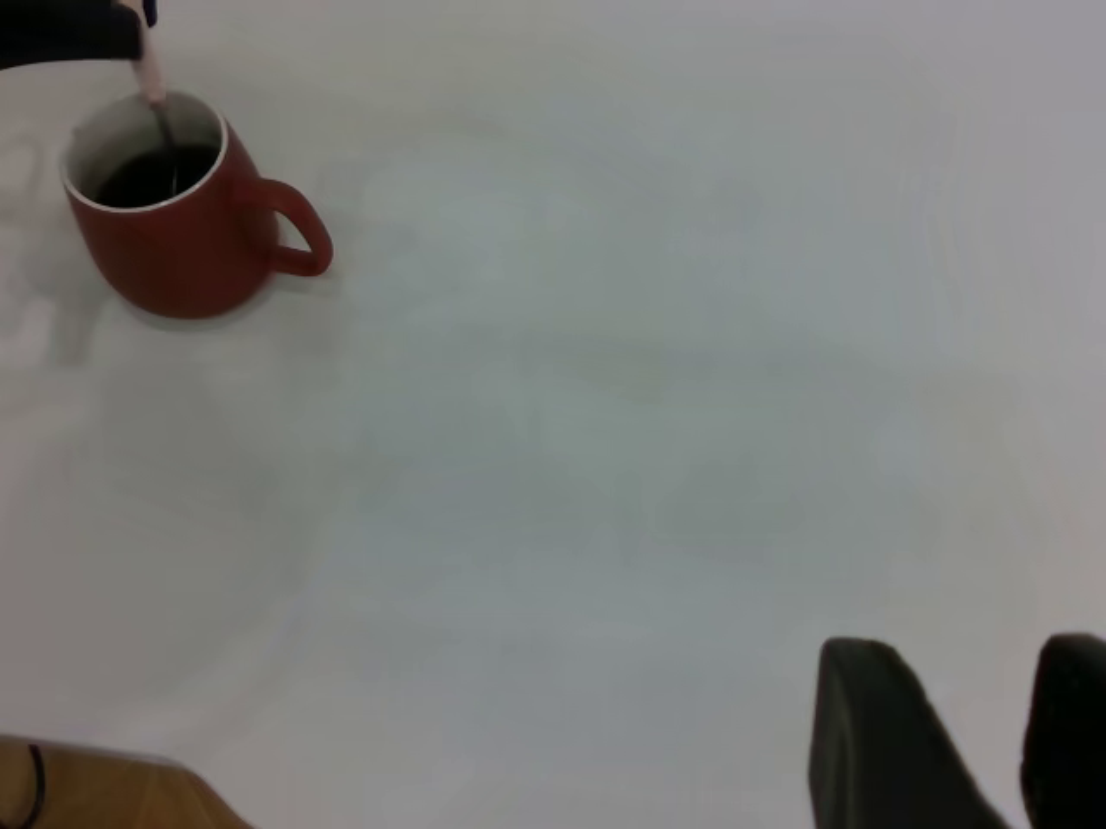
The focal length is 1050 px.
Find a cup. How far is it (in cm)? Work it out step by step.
Pixel: (173, 235)
Endpoints: (153, 108), (234, 308)
Size in the image = sqrt((234 - 153)**2 + (308 - 108)**2) = 216 px
Actual size ~ 10.8 cm
Distance = focal length * actual size / size in the image = 1050 * 10.8 / 216 = 52.5 cm
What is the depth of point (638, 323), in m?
0.58
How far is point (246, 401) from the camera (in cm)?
54.9
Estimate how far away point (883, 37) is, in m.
0.69
